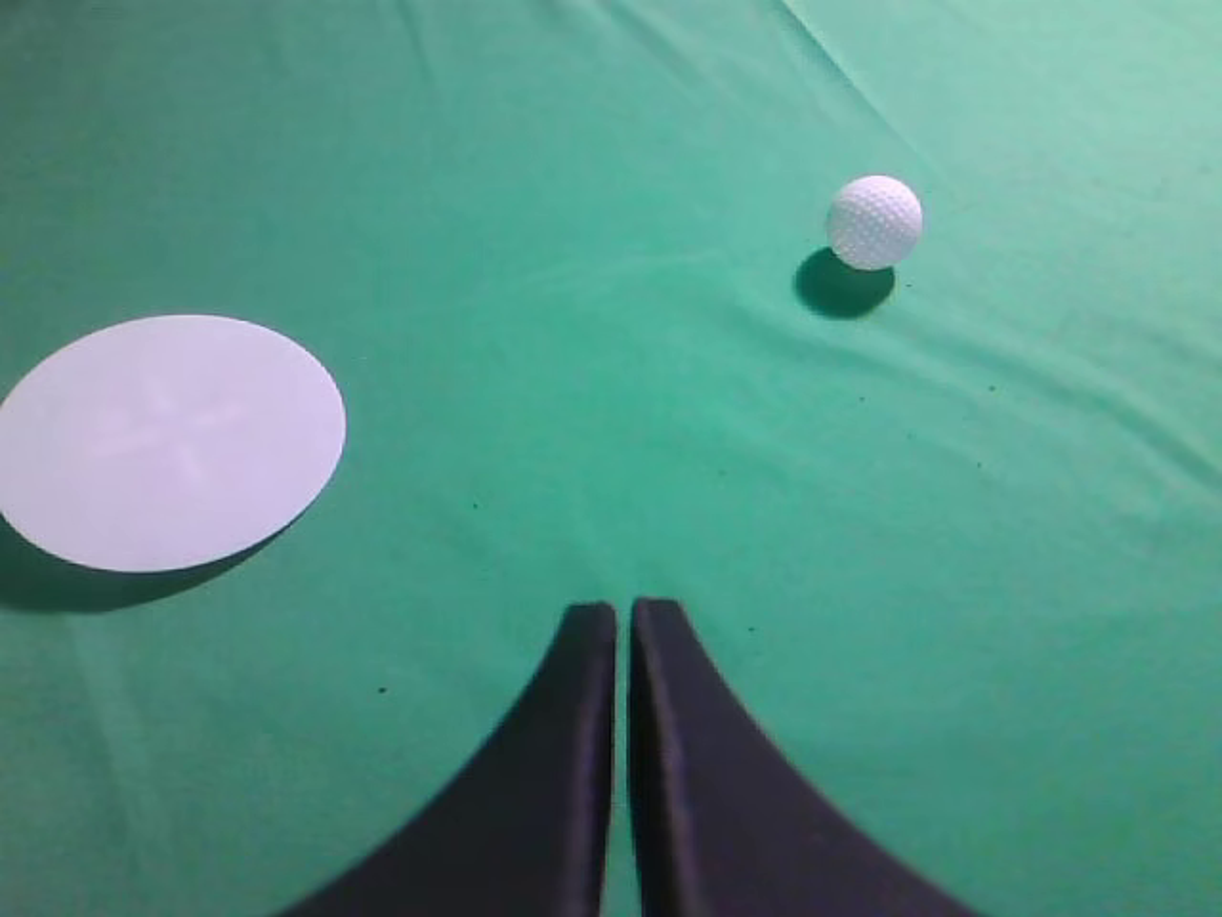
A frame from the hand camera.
A grasp on the ball requires a jaw opening of about 38 millimeters.
The round white plate at [167, 440] and the ball at [875, 220] sit about 286 millimeters from each other.
The depth of the round white plate is 339 millimeters.
